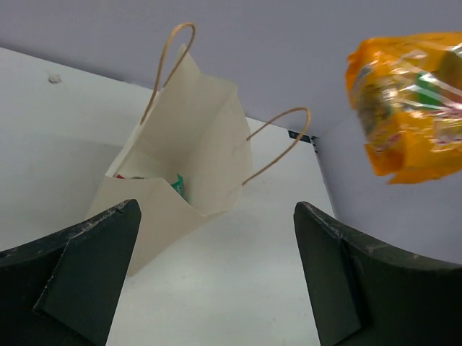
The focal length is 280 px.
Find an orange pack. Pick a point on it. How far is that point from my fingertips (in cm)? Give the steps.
Where the fingertips would meet: pixel (215, 207), depth ≈ 14.9 cm
Orange pack: pixel (405, 79), depth ≈ 29.3 cm
Forward = object depth − fingertip depth = 29.3 − 14.9 = 14.4 cm
Right of the fingertips ≈ 19.3 cm
Down from the fingertips ≈ -11.7 cm
Distance = √(forward² + right² + down²) = √(14.4² + 19.3² + (-11.7)²) = 26.8 cm
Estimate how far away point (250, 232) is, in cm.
71.8
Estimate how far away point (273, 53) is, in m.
0.72
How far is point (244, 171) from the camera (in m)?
0.38
